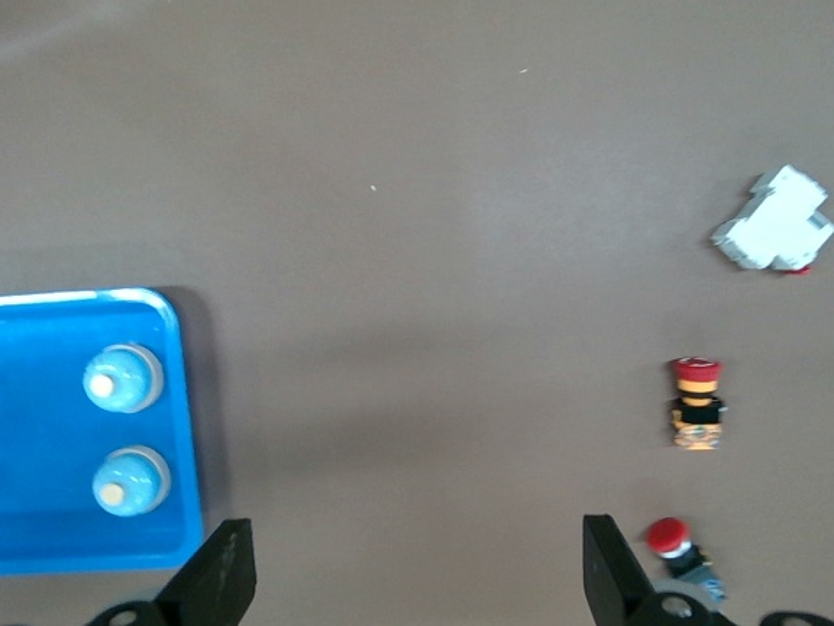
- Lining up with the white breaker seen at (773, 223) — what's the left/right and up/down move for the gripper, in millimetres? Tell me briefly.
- Correction is 276 mm right and 106 mm up.
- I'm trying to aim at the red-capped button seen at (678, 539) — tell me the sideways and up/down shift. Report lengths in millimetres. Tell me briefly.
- 212 mm right and 171 mm down should do it.
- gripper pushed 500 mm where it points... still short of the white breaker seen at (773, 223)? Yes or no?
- No
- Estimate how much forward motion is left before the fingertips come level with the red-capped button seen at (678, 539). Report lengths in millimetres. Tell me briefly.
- About 312 mm, forward only.
